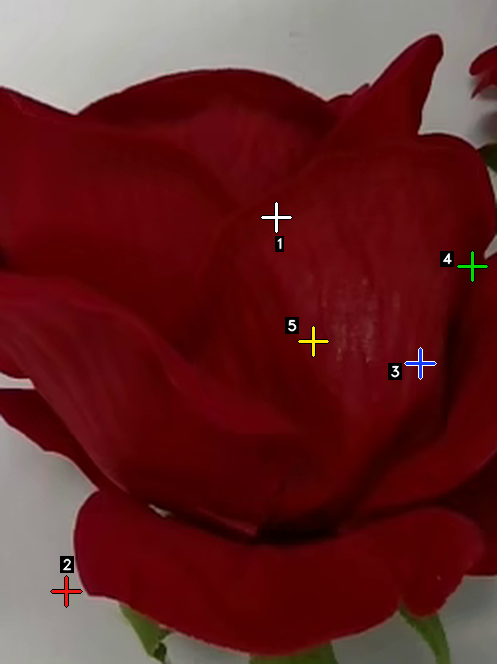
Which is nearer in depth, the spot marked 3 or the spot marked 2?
The spot marked 3.

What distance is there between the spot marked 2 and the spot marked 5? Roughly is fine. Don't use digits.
Eight centimetres.

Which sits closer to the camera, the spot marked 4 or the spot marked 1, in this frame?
The spot marked 1.

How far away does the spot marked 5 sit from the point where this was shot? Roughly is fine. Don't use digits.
Nine centimetres.

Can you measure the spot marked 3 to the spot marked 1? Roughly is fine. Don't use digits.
Three centimetres.

